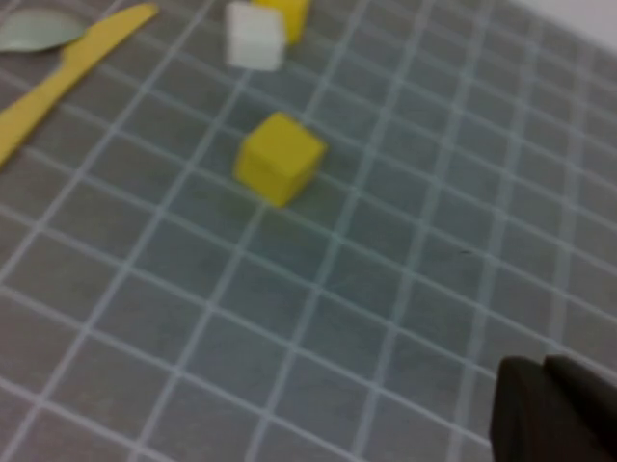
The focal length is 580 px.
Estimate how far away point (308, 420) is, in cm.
30.0
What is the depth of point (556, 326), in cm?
37.1
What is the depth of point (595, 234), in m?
0.421
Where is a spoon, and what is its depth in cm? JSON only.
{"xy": [31, 29], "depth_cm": 36.0}
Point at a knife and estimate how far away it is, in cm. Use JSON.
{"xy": [22, 115], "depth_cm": 32.8}
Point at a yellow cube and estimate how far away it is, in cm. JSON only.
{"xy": [280, 156], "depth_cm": 33.1}
